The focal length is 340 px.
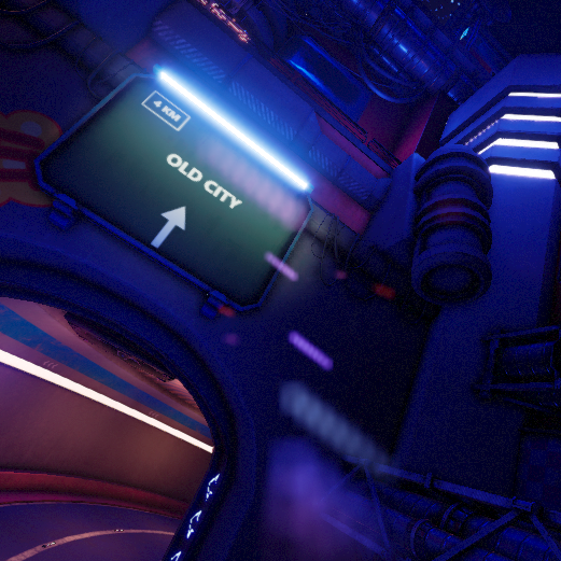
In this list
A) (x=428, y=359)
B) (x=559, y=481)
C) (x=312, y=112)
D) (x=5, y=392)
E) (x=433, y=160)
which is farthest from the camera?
(x=5, y=392)

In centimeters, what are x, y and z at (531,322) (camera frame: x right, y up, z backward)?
(1040, -178, -1373)

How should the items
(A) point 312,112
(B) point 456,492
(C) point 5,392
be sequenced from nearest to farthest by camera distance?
(B) point 456,492
(A) point 312,112
(C) point 5,392

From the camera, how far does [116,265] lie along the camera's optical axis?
36.0 feet

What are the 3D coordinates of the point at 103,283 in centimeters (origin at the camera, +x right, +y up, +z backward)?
(-601, -17, -1207)

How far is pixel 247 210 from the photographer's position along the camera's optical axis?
12.7 meters

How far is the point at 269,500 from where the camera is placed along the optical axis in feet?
34.6

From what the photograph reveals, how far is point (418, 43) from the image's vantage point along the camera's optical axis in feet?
101

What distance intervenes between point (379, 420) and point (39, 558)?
68.4ft

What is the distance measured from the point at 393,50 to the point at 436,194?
23.9 m

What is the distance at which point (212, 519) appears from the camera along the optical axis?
11.9 meters

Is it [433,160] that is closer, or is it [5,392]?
[433,160]

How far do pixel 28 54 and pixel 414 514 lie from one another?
1830 cm

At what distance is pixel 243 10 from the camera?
30.2 m

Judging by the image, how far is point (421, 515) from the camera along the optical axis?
28.8ft

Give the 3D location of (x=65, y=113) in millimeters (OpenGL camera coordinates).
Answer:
(-6914, 5321, -11822)

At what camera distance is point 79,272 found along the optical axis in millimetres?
11958

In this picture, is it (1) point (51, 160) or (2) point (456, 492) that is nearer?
(2) point (456, 492)

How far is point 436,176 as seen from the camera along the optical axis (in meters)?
15.0

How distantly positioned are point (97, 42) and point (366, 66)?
102 feet

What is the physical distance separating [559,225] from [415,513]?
15.5 metres

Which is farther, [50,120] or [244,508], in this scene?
[50,120]

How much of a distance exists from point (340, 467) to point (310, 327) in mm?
5100
